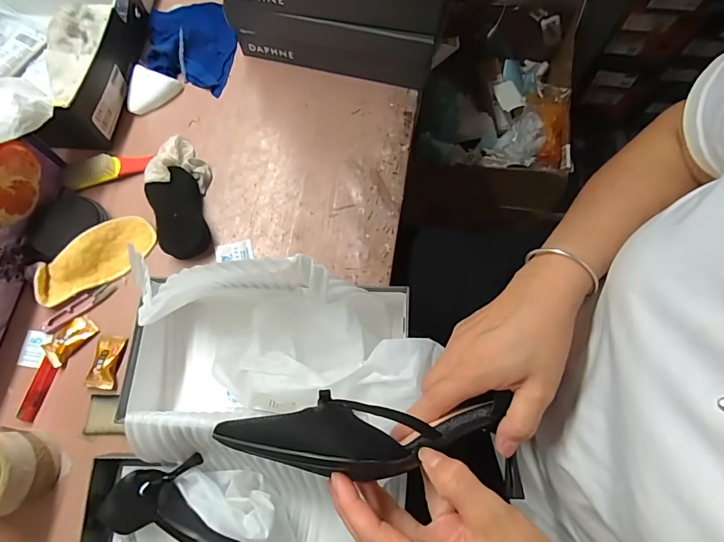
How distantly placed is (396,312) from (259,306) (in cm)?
16.8

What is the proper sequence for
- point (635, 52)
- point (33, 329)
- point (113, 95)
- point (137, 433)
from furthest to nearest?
point (635, 52)
point (113, 95)
point (33, 329)
point (137, 433)

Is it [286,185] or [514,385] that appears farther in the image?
[286,185]

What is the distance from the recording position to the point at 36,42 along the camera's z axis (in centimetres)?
65.0

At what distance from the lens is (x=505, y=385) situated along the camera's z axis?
1.027 feet

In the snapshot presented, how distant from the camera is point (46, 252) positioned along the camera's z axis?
1.766 feet

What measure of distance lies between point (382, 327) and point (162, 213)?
1.060ft

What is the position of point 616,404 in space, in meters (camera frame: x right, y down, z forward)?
(0.161, 0.085, 0.285)

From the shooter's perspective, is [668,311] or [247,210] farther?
[247,210]

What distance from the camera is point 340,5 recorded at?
532 mm

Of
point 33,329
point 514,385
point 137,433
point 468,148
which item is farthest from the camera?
point 468,148

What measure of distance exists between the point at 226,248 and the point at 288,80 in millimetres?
287

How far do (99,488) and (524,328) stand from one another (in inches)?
18.96

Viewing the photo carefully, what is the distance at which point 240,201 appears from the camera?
0.60 meters

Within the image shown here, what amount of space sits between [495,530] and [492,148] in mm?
869

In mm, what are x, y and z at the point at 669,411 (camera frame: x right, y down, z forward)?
(167, 76, 246)

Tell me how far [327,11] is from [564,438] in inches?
21.37

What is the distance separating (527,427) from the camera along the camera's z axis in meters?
0.31

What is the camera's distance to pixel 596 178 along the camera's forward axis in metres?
0.38

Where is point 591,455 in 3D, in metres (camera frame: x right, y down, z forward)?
(0.157, 0.127, 0.309)

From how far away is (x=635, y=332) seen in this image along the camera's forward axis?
0.27 meters

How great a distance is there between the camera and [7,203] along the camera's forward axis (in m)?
0.51
